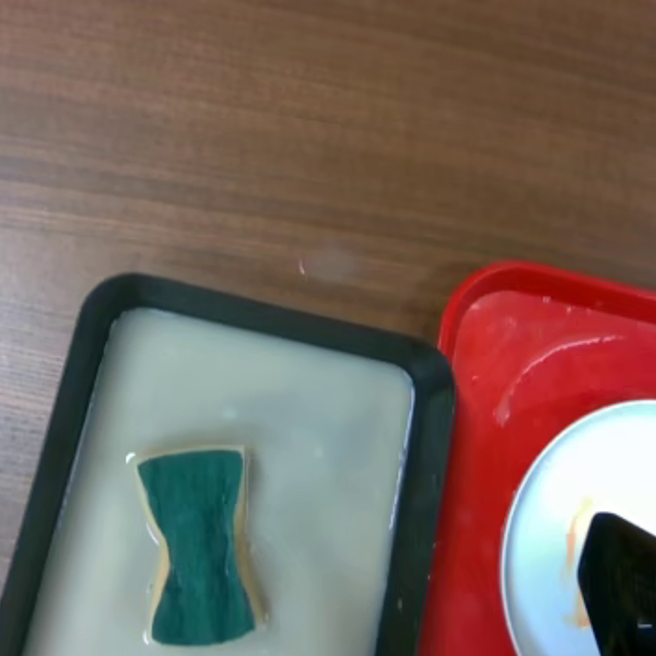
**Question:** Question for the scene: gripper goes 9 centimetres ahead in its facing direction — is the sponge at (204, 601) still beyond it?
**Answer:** yep

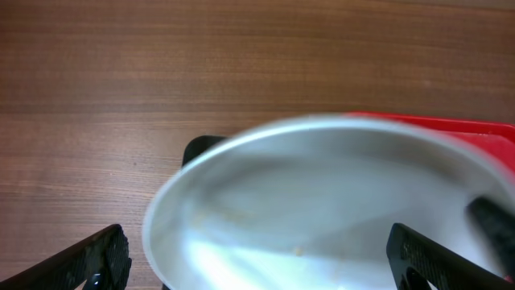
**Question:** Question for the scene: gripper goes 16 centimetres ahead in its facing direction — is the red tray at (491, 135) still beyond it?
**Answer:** yep

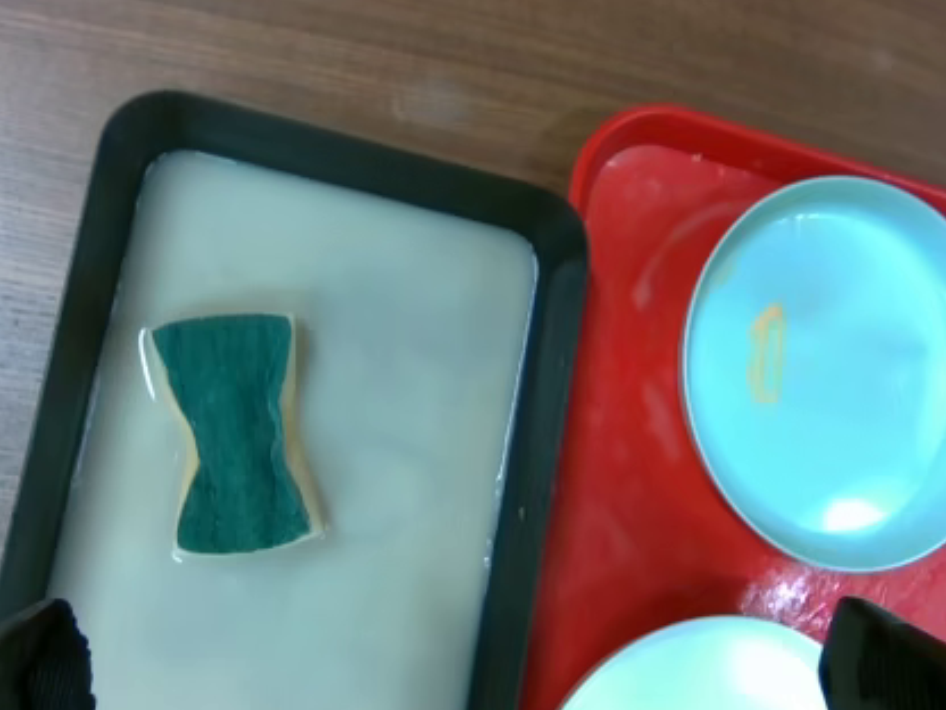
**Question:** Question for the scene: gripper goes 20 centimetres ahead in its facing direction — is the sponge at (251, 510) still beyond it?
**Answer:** nope

